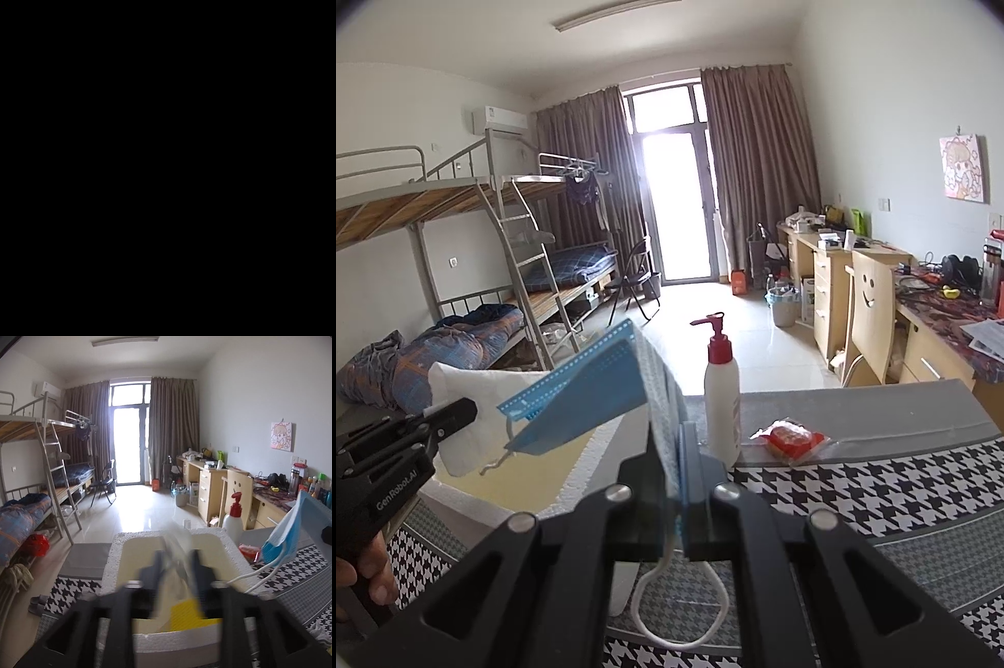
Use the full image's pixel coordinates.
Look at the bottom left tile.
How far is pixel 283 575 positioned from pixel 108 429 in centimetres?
376.8

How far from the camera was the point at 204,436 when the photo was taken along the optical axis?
10.417ft

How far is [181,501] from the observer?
2.620 m

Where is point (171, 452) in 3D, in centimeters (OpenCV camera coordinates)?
(10.5, -115.3, 355.4)

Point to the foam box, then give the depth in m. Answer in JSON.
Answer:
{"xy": [116, 558], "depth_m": 0.179}

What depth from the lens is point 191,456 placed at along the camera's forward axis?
8.867 ft

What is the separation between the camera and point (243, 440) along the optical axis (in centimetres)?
184.9

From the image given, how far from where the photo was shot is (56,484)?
228.7 cm

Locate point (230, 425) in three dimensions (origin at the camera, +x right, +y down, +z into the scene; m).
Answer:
(0.976, -1.220, 2.125)

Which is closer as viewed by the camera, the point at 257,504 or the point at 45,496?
the point at 257,504

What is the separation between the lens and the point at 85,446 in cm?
314.5

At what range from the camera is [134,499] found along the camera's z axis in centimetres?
291.2

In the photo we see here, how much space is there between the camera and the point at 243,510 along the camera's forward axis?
1.103 m

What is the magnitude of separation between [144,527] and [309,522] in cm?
197.8

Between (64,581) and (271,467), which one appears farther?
(271,467)

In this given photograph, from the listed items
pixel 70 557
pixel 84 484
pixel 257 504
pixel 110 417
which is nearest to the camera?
pixel 70 557

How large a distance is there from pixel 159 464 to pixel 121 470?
95.3 cm

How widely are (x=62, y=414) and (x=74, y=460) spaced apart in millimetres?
1304
